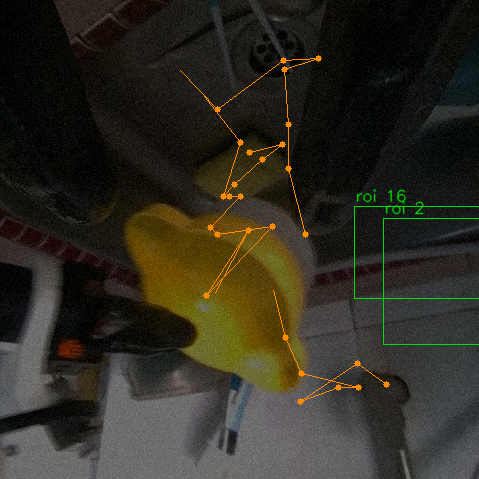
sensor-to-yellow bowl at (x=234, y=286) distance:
28 centimetres
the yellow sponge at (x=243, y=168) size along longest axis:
10 centimetres
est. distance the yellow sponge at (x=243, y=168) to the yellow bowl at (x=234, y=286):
23 centimetres
